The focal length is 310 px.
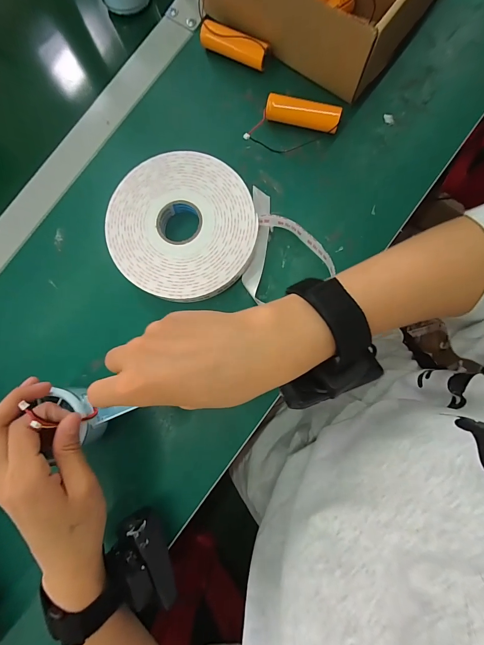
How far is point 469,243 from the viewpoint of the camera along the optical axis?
0.194 meters

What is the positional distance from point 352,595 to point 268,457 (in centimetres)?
24.1

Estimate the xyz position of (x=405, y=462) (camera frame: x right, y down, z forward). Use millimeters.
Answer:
(102, 87, 192)

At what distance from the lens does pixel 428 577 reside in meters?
0.154

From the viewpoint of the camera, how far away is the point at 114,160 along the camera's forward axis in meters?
0.326

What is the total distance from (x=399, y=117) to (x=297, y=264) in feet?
0.596

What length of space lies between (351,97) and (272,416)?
0.385m

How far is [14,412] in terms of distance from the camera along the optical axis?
0.692ft

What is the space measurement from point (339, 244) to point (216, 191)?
12.8cm

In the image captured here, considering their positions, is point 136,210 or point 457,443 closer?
point 457,443

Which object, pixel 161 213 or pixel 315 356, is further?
pixel 161 213

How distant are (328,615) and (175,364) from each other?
0.555ft

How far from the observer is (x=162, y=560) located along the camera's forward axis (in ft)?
0.838

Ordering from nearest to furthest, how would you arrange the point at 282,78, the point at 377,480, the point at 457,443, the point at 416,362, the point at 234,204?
1. the point at 457,443
2. the point at 377,480
3. the point at 234,204
4. the point at 282,78
5. the point at 416,362

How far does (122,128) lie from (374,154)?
0.263 m

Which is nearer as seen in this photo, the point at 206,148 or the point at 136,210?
the point at 136,210

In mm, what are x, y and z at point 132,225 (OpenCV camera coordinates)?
(-104, -92, 295)

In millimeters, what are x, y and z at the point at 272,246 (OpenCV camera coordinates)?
(30, -75, 303)

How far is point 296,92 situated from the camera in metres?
0.320

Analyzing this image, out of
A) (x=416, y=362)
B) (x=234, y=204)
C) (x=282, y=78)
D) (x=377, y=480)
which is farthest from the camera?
(x=416, y=362)

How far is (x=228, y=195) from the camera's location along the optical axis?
0.957 feet

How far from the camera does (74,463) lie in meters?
0.215

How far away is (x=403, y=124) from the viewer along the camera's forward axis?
30.8cm
